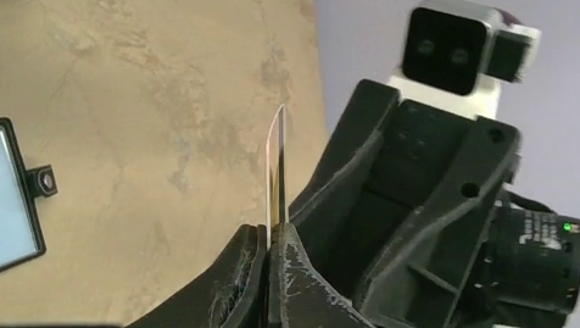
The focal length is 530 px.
### Which lies at a shorter distance from the camera: the spot at (48, 279) or the spot at (551, 72)? Format: JSON
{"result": "spot at (48, 279)"}

### Which one is more in the foreground, the spot at (525, 173) or the spot at (93, 200)? Format: JSON
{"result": "spot at (93, 200)"}

### From this vantage point, how far off is the spot at (117, 246) in cm? Format: JSON
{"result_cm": 45.3}

### Next, the distance between the spot at (525, 173) and the spot at (93, 200). I need it in cm. Format: JSON
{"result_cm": 55.6}

